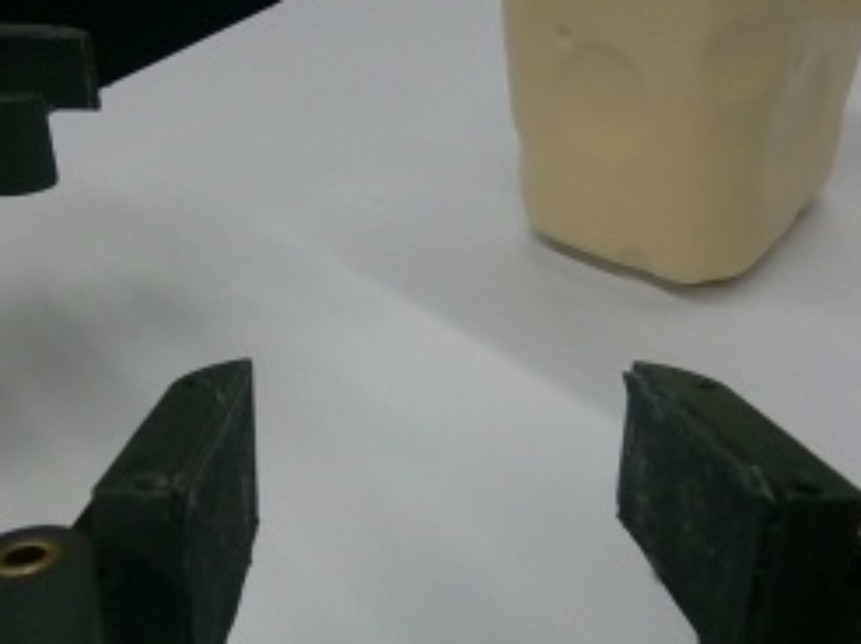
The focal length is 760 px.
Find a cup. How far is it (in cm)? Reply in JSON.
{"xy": [680, 99], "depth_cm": 18.9}
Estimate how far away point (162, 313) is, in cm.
29.1
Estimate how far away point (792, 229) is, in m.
0.25
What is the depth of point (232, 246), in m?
0.31
